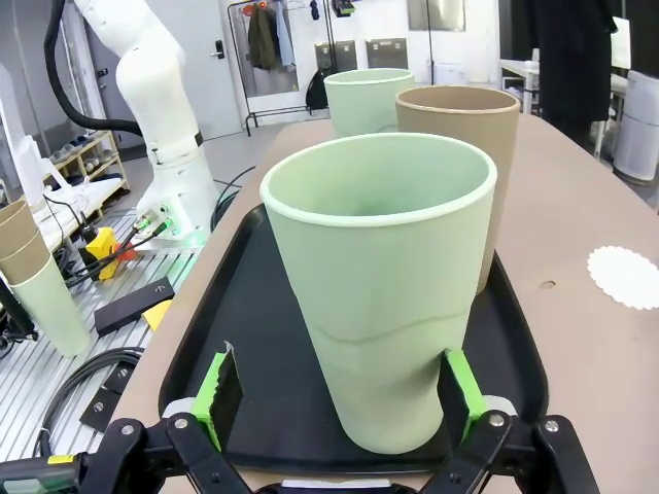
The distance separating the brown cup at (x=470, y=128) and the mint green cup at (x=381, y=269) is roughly 14 centimeters.
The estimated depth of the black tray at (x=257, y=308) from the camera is 32 centimeters.
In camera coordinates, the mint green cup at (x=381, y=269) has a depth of 10 centimeters.
